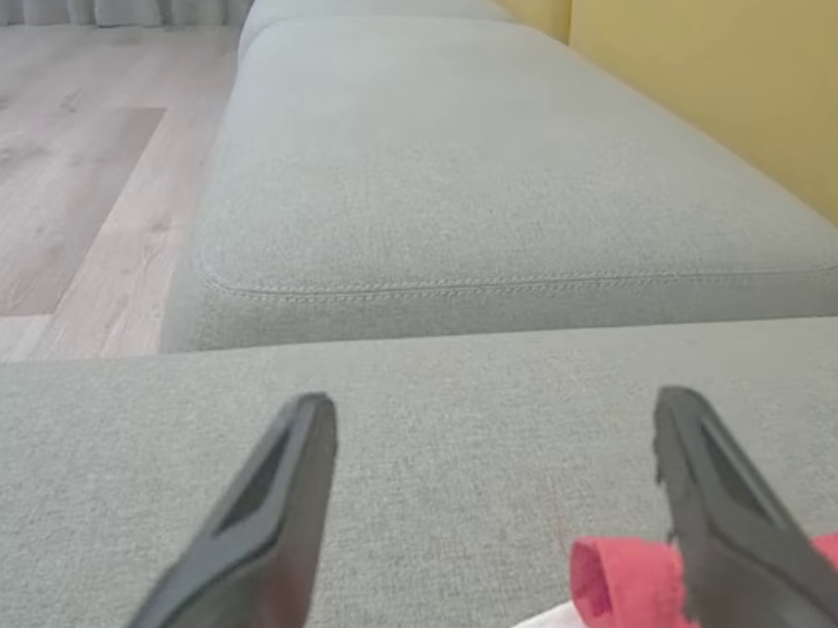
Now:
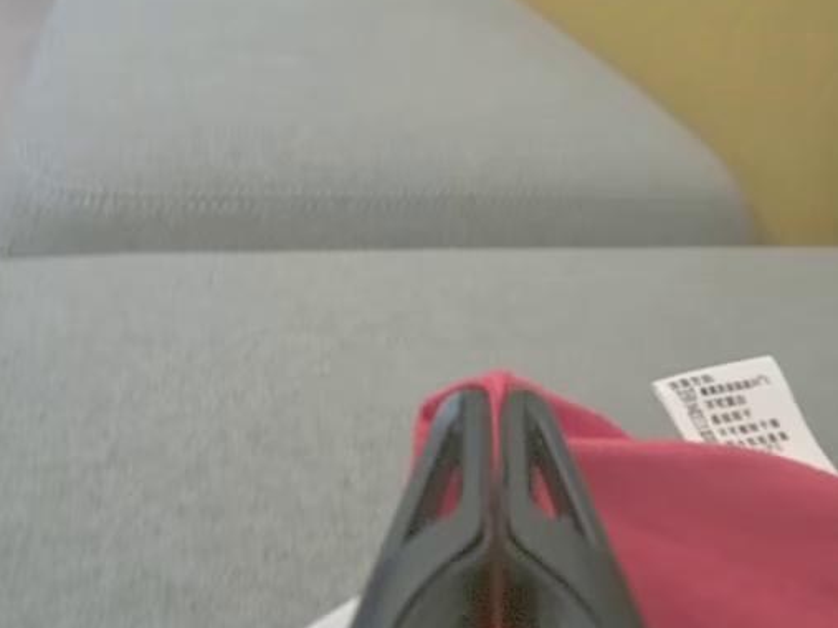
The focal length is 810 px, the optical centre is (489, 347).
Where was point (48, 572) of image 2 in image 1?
hidden
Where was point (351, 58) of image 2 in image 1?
[482, 159]
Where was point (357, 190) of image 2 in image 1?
[493, 278]
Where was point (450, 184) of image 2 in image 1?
[577, 268]
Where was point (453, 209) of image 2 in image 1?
[581, 290]
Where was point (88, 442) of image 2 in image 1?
hidden
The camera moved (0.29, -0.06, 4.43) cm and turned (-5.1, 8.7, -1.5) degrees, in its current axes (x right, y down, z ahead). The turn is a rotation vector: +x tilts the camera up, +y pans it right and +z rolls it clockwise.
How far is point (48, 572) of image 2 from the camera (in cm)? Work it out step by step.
Match in image 1: hidden, so can't triangulate
Estimated depth ≈ 19.9 cm
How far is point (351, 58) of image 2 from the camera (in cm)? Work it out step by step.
Match in image 1: (482, 159)
Lens distortion: small
Without the rotation = (482, 159) rotated by (5.1, -8.7, 1.5) degrees = (362, 76)
Parallax in y = 76 - 58 = 18 px
Pixels from centre = 76 - 347 = -271 px
Depth = (focal length × move down - pixels from centre × move ahead) / parallax = (810 × (-0.06) - (-271) × 4.43) / 18 = (-48.6 - (-1200.53)) / 18 = 1151.93 / 18 = 64.0 cm
